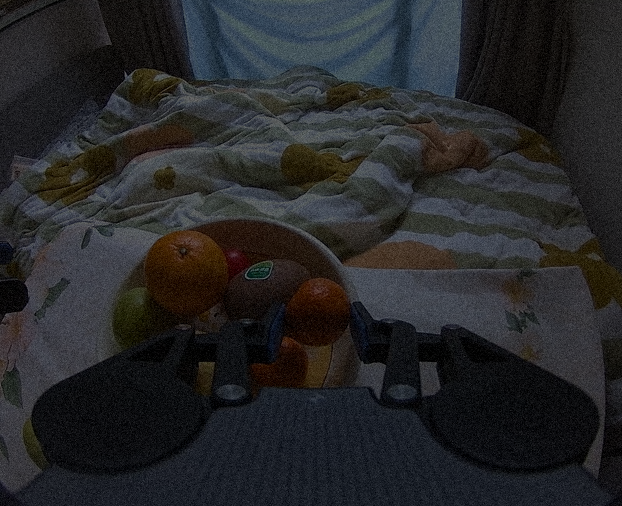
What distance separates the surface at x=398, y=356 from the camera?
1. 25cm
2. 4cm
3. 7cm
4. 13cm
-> 3
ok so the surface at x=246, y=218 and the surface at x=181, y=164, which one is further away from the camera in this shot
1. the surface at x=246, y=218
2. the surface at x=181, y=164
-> 2
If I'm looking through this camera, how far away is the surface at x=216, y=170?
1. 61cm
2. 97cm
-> 1
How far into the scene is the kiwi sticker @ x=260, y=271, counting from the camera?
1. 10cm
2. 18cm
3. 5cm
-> 2
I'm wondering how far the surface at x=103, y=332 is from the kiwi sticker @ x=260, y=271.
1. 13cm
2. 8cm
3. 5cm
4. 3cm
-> 1
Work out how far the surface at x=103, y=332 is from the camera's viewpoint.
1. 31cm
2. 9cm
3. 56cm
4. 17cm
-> 4
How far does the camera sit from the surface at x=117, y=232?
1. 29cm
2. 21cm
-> 1
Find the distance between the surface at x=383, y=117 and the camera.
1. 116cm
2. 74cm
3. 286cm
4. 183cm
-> 2
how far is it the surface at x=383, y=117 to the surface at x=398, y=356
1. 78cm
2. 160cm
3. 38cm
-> 1
